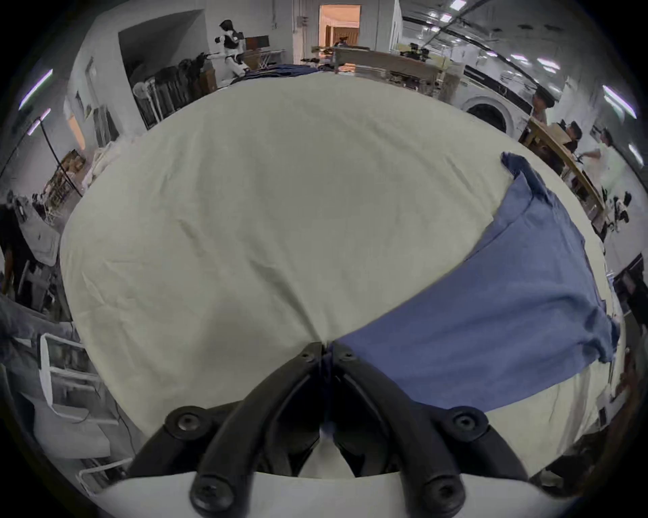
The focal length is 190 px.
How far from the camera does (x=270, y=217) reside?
5.80 inches

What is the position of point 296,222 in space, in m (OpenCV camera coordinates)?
(-0.022, -0.029, 0.146)

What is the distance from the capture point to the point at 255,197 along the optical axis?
0.514 ft

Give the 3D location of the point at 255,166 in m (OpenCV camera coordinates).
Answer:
(-0.072, -0.098, 0.178)

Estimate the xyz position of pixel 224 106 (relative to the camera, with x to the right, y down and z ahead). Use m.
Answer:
(-0.230, -0.354, 0.310)

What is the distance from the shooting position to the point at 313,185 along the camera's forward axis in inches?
6.50

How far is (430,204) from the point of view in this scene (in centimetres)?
16.2

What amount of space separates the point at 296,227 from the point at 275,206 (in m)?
0.028

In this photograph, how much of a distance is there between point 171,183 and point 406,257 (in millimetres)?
262

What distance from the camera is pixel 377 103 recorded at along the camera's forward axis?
0.322 meters

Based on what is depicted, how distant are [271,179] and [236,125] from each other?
183 millimetres

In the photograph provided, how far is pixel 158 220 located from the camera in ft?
0.472

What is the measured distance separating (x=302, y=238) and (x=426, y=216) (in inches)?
4.37

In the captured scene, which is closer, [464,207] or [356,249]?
[356,249]

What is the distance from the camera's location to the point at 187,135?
24.0 cm

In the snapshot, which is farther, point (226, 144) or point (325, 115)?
point (325, 115)

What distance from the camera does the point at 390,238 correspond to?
14.3cm

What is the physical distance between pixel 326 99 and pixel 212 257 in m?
0.387

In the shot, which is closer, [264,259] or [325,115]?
[264,259]

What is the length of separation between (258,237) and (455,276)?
0.559 feet

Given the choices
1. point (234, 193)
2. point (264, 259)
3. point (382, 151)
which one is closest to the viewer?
point (264, 259)

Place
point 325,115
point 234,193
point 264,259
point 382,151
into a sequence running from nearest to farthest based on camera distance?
point 264,259
point 234,193
point 382,151
point 325,115

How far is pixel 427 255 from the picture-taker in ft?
0.455
